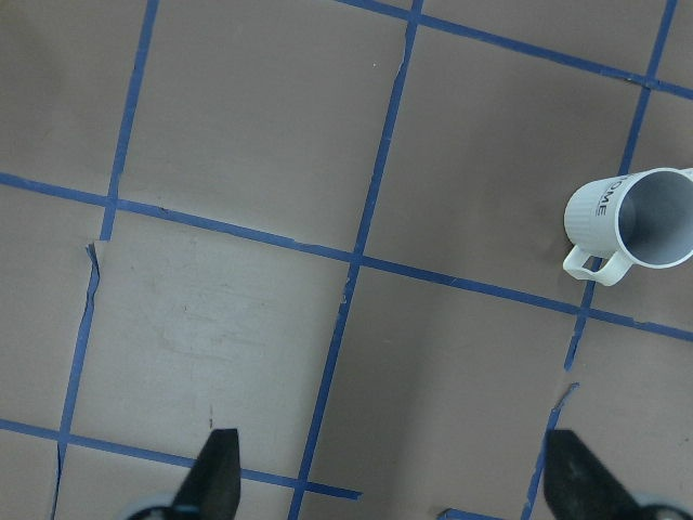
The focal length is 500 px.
[request] Calculate the distance from point 363,327 to point 195,321.
A: 166 mm B: 89 mm C: 26 mm D: 48 mm
[reply] A
[request] Camera-to-point 363,327 range?
A: 273 mm B: 927 mm C: 148 mm D: 503 mm
[reply] D
[request] More than 770 mm between the camera and the cup at pixel 633,222?
A: Yes B: No
[reply] B
[request] depth of point 177,72
A: 668 mm B: 471 mm
[reply] B
[request] what is distance between the cup at pixel 633,222 and point 108,264
A: 520 mm B: 886 mm C: 305 mm
[reply] A
[request] Distance of point 226,145 relative to point 174,244?
A: 160 mm B: 108 mm C: 72 mm
[reply] B
[request] distance from camera to point 174,244?
A: 132 mm B: 929 mm C: 485 mm D: 253 mm
[reply] C
